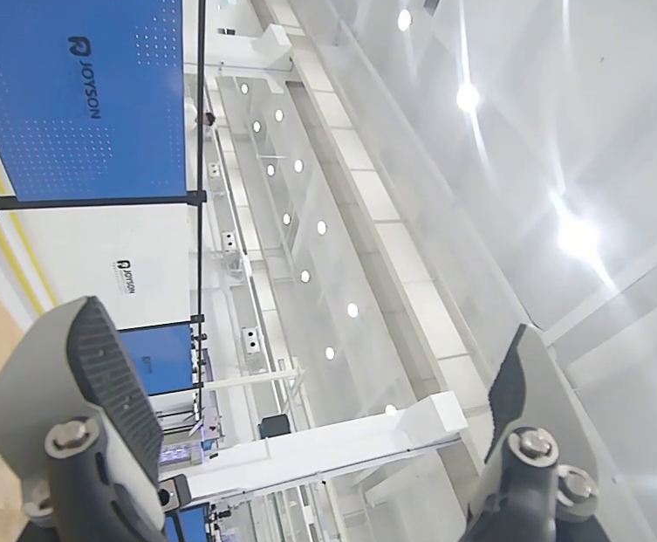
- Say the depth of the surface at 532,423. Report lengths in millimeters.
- 87 millimeters.
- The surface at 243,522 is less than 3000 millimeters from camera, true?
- No.
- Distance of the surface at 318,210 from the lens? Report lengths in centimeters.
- 713.8 centimeters.
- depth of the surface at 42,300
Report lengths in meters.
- 2.819 meters.
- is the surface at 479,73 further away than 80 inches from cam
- Yes.
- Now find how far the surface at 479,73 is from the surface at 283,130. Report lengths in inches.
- 152.2 inches.
